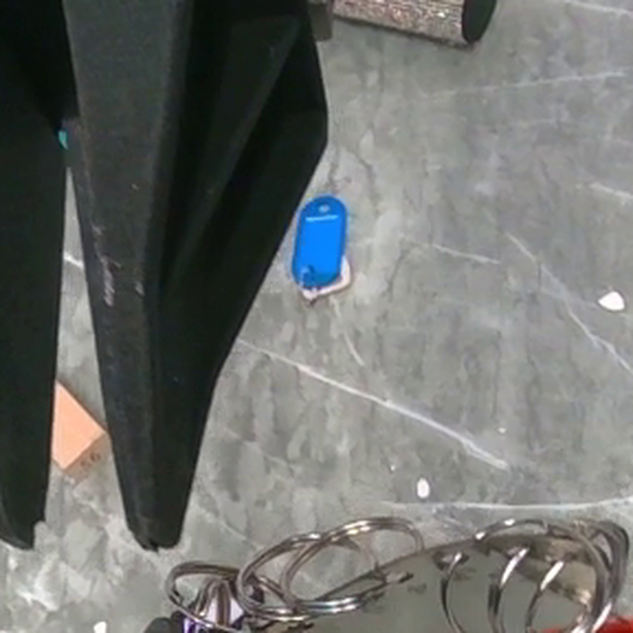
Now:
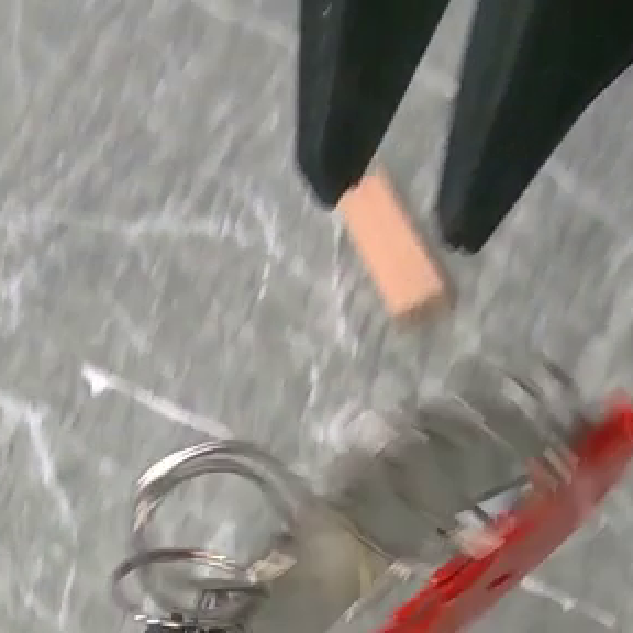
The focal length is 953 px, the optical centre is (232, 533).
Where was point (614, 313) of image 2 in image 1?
[256, 416]
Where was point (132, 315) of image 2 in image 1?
out of view
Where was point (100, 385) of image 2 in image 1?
out of view
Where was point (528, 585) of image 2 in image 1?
out of view
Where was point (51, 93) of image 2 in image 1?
out of view
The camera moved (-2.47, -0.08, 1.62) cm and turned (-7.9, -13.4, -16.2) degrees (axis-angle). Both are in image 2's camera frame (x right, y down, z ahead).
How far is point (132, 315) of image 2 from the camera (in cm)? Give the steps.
In image 1: out of view, so can't triangulate
Depth ≈ 47.2 cm
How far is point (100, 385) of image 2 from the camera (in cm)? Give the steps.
In image 1: out of view, so can't triangulate
Depth ≈ 46.5 cm
